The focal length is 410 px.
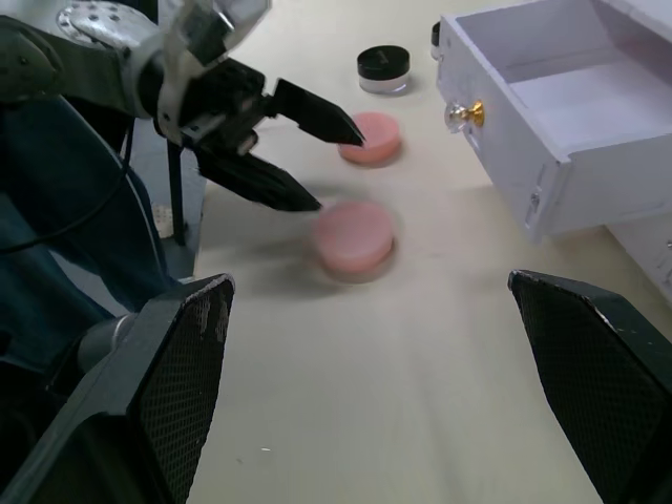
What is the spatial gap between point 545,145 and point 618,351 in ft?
0.382

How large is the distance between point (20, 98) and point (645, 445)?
35.1 centimetres

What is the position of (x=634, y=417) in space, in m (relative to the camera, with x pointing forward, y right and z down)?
(0.062, 0.045, 0.025)

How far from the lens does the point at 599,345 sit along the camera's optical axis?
7.0cm

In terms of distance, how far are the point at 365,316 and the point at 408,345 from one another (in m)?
0.032

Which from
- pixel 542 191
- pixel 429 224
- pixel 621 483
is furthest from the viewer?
pixel 429 224

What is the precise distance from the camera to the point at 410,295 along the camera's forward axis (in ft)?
0.835

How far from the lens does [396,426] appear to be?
0.205 metres

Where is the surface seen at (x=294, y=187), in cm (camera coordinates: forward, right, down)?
(24.4, -2.5, -3.7)

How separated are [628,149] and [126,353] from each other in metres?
0.177

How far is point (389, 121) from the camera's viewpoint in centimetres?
35.2

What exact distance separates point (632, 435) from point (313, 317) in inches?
7.86

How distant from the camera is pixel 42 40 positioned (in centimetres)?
24.3

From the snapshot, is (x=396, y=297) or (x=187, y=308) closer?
(x=187, y=308)

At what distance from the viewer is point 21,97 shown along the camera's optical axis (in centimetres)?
26.6

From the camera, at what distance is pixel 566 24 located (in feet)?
0.813

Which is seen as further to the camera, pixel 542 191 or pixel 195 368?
pixel 542 191

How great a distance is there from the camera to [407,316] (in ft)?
0.802

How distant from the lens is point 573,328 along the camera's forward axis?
0.251 ft

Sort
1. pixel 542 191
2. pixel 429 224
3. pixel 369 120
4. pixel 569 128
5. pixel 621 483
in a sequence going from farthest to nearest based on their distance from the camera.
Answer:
pixel 369 120 > pixel 429 224 > pixel 569 128 > pixel 542 191 > pixel 621 483

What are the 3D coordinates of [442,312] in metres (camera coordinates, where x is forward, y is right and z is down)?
(0.243, 0.062, 0.036)

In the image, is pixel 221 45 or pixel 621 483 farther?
pixel 221 45

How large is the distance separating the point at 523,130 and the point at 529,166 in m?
0.016
